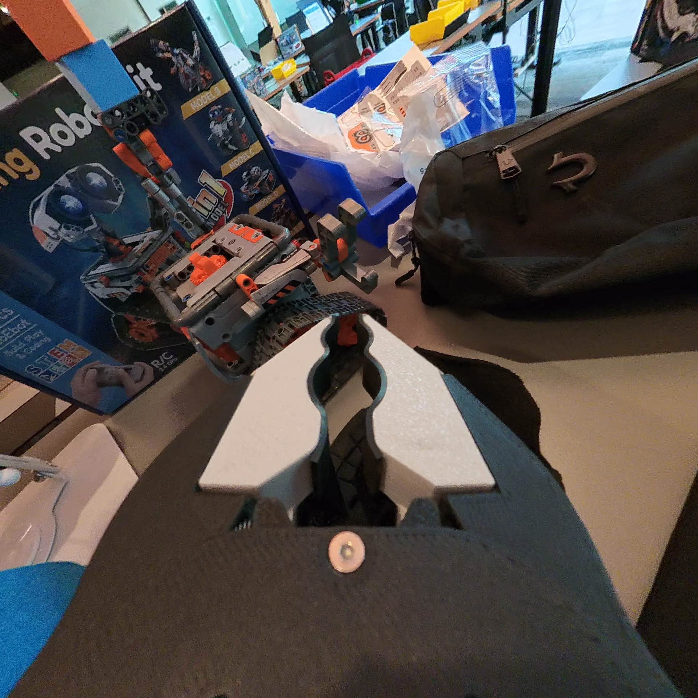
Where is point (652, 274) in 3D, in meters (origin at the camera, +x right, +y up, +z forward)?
(0.158, 0.039, 0.153)

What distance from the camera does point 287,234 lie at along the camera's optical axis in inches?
7.79

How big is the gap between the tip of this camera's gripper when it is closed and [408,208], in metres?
0.200

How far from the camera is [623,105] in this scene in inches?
8.23

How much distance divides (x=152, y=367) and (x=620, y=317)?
1.419ft

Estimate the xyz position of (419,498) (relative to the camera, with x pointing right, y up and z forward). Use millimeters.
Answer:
(15, -31, 60)

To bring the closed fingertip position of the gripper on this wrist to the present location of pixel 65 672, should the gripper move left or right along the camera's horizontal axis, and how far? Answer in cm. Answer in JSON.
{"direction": "left", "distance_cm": 3.9}

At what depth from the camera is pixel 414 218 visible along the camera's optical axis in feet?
0.810

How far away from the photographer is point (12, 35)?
14.970 feet

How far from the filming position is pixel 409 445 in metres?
0.072

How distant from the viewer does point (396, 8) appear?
3.163 meters

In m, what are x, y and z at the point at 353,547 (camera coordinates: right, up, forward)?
(0.001, -0.035, 0.051)

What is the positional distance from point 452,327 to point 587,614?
0.215 meters

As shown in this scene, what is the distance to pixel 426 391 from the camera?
0.289 feet

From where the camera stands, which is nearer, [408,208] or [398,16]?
[408,208]

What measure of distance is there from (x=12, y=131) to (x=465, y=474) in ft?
1.121

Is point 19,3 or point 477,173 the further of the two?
point 477,173

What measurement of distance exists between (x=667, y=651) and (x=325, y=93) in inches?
25.12

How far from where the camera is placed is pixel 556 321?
216 millimetres

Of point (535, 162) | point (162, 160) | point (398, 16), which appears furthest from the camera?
point (398, 16)

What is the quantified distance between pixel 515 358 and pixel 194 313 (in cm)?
21.9

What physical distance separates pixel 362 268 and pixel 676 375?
0.262 meters

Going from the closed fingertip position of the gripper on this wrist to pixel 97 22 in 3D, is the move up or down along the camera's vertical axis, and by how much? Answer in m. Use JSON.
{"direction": "up", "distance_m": 5.552}

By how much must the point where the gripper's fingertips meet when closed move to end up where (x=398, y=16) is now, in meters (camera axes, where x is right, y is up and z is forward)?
(0.545, 3.635, 3.064)

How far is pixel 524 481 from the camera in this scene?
0.064 m

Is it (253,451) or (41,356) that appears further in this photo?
(41,356)

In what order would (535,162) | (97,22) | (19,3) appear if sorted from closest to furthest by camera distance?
1. (19,3)
2. (535,162)
3. (97,22)
